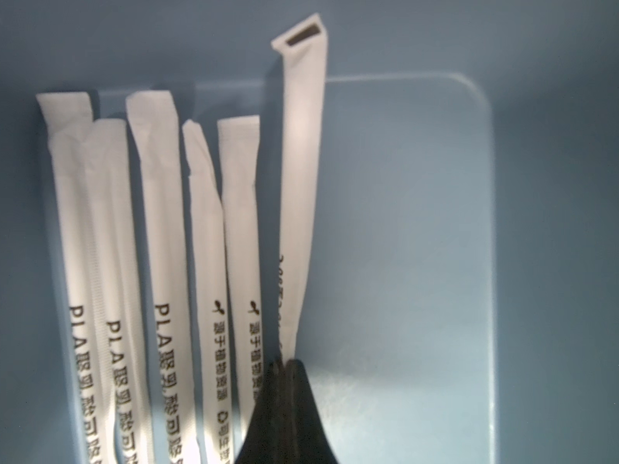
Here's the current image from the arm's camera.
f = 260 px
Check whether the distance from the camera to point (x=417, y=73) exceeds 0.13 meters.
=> No
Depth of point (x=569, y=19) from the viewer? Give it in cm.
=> ~7.8 centimeters
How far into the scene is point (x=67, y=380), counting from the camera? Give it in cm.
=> ~8.3 centimeters
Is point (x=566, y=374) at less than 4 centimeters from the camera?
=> No
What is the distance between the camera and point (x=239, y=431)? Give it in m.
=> ~0.099 meters
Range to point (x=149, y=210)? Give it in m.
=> ~0.082 meters
